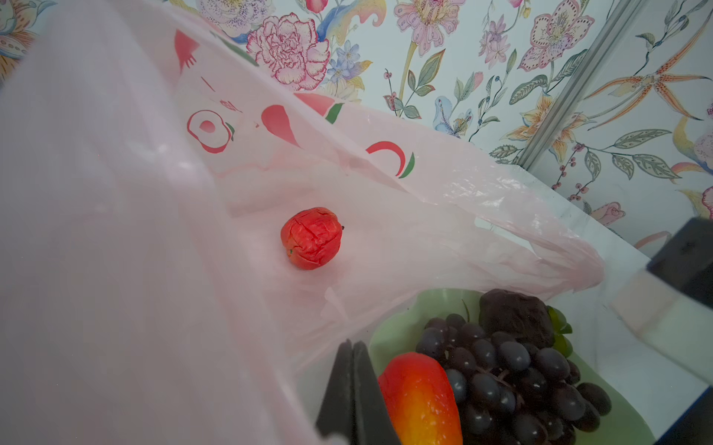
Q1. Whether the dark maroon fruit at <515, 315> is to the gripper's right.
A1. yep

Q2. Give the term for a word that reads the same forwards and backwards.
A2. A palindrome

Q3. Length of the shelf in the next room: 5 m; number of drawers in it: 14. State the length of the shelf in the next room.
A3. The shelf in the next room is 5 m long.

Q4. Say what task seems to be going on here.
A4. Moving fruit into or out of a bag

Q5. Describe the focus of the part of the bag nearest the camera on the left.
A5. Soft and blurry

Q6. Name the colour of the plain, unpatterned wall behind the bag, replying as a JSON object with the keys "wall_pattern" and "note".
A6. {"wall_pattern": "floral", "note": "The wall is not plain; it is white with colourful flowers and leaves."}

